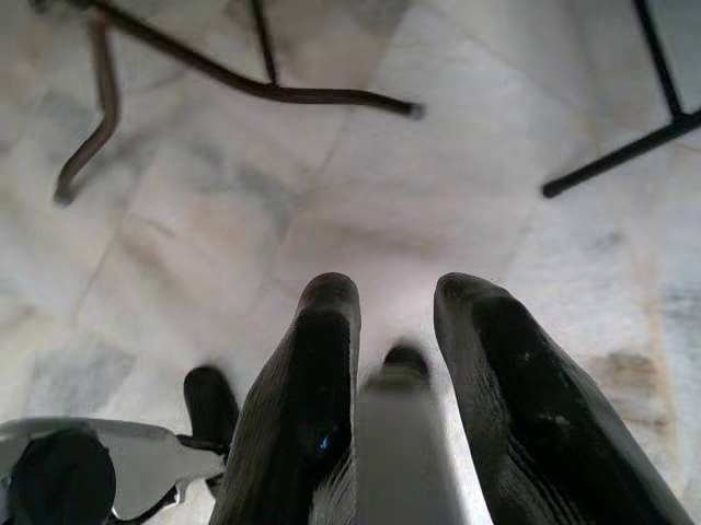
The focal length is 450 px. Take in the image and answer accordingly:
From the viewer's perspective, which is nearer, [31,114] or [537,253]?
[537,253]

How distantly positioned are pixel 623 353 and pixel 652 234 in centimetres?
18.1

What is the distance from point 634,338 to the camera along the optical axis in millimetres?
622

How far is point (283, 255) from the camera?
0.70 meters

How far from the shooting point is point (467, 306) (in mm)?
78

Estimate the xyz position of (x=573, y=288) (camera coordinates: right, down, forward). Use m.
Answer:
(0.329, 0.048, 0.643)

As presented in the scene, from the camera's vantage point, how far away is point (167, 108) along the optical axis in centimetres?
81.2

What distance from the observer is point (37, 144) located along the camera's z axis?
0.85m

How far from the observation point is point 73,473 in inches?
12.66

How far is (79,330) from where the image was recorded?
73.3cm

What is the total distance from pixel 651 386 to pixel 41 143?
111.8 cm

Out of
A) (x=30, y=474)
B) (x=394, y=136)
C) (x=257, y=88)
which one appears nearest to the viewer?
(x=30, y=474)

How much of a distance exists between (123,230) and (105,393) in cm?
27.2

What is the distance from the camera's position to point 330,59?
77.9cm

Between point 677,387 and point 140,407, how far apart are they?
792 mm

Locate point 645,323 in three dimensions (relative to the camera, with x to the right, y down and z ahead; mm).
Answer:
(425, 97, 624)

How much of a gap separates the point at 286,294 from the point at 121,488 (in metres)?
0.36

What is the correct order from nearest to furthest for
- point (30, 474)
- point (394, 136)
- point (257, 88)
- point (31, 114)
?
point (30, 474) < point (257, 88) < point (394, 136) < point (31, 114)

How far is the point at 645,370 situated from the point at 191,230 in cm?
72.3

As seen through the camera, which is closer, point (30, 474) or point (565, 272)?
point (30, 474)

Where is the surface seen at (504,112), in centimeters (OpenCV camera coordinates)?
(25.1, -23.2, 70.7)

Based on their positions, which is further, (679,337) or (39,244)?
(39,244)

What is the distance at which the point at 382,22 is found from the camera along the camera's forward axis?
0.78 metres
